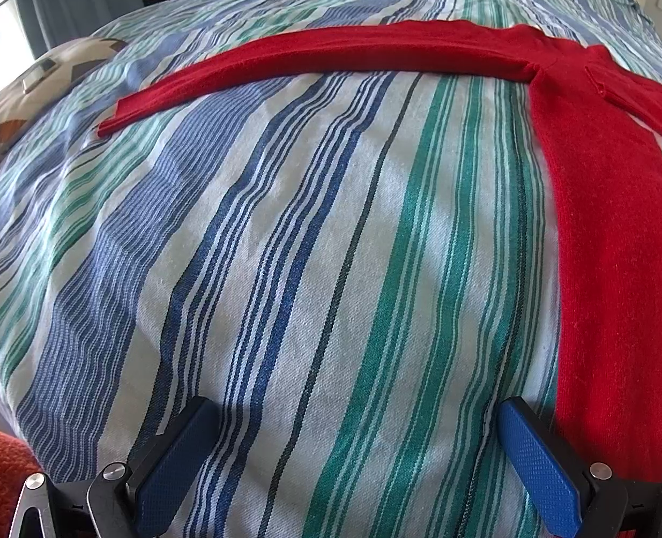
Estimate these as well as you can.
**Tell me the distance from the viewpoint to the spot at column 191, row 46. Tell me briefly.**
Maybe 27 cm.

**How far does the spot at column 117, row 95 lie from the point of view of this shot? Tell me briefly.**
I'd say 25 cm.

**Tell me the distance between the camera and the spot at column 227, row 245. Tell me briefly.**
That's 12 cm.

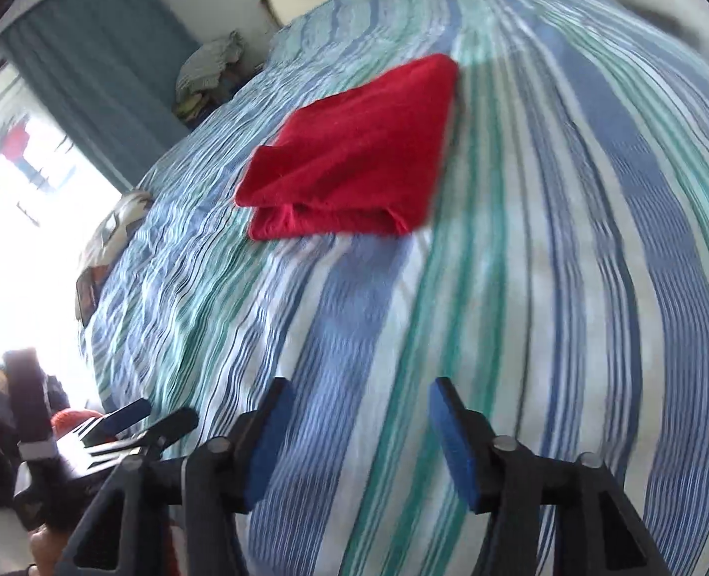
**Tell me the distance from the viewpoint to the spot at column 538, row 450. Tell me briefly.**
Maybe 10 cm.

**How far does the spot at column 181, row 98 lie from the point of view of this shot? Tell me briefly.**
I'd say 162 cm.

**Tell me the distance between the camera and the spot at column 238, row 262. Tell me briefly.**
That's 29 cm.

